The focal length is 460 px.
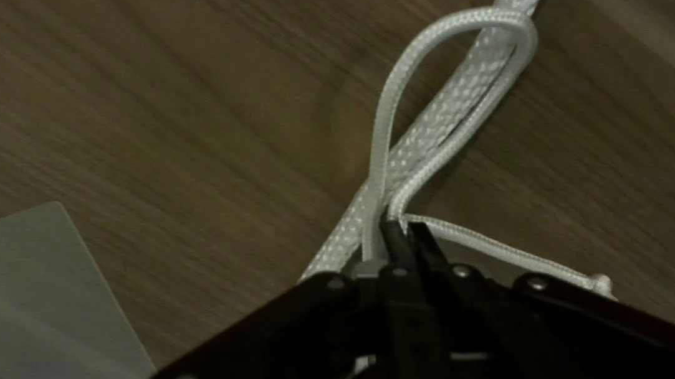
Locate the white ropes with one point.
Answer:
[450,106]

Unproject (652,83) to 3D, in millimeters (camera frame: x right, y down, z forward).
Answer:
(114, -39, 170)

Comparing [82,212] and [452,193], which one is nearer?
[452,193]

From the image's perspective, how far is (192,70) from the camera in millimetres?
182

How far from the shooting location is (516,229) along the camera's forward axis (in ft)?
0.64

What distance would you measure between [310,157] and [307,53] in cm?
4.2

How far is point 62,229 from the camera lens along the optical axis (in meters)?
0.22

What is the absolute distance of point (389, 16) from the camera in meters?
0.17

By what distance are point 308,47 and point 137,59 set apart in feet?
0.23

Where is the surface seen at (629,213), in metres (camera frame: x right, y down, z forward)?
(0.117, 0.010, 0.188)

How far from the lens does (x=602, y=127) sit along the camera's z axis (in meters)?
0.18

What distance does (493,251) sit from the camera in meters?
0.20

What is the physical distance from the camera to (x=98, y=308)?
0.757 feet

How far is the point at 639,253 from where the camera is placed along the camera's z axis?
193mm

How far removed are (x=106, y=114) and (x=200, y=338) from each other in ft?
0.39

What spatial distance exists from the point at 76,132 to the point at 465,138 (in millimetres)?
164

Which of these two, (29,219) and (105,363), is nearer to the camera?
(29,219)

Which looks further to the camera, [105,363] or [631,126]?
[105,363]
